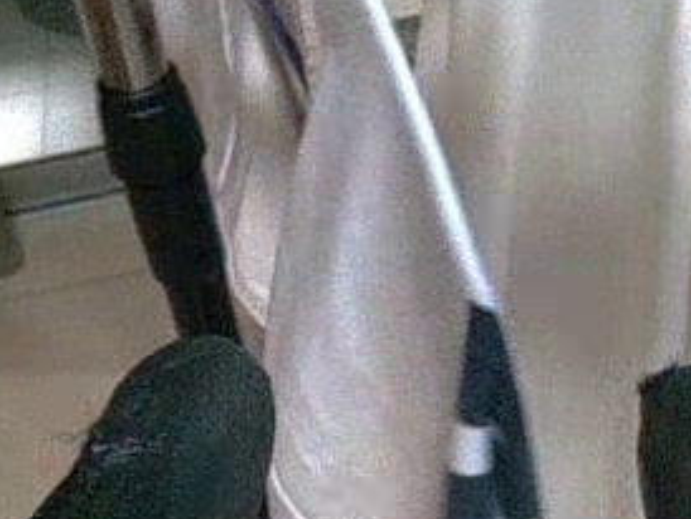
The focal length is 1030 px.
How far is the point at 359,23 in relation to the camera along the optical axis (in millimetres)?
271

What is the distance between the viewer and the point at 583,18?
46.1cm

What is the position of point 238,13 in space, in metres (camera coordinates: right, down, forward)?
(-0.037, -0.087, 0.371)

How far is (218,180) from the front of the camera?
15.43 inches

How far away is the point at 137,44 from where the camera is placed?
0.317 m

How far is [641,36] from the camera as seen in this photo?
450 mm

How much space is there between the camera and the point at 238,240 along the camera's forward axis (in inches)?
15.62

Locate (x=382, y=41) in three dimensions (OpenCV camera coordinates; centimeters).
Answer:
(1.0, -5.6, 26.8)

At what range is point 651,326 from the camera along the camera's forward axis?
20.78 inches

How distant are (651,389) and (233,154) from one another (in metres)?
0.303

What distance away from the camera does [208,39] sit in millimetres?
373

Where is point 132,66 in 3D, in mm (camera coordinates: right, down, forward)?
(-65, -59, 321)

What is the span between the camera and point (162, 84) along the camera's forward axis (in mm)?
329

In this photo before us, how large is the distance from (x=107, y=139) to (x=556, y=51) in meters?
0.227
